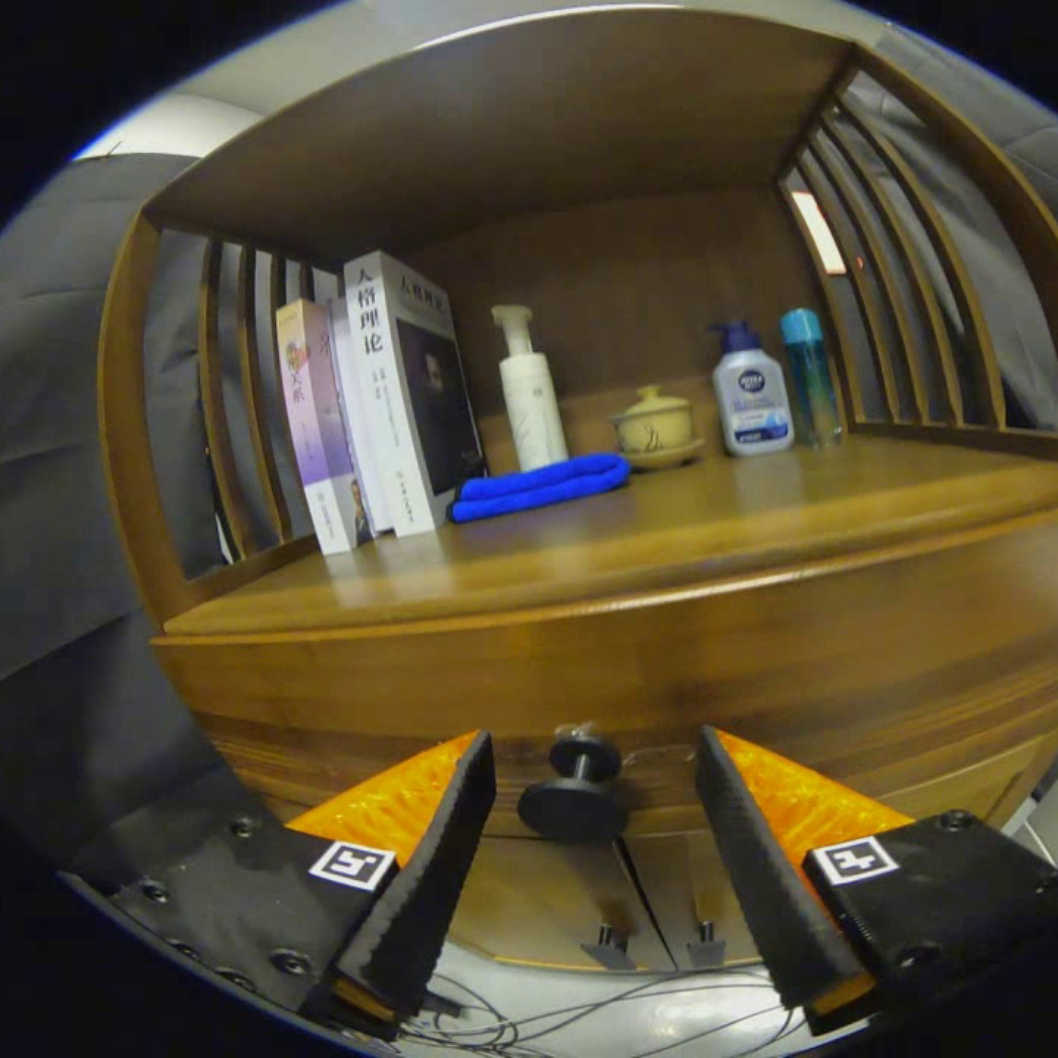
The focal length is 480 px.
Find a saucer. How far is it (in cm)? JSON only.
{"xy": [664, 462], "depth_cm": 40.2}
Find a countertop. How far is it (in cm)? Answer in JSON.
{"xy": [678, 537], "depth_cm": 18.9}
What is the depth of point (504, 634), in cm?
16.1
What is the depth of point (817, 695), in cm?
15.4
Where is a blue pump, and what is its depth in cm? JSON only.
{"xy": [751, 394], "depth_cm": 38.1}
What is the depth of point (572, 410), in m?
0.49
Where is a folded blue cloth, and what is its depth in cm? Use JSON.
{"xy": [540, 487], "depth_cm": 34.5}
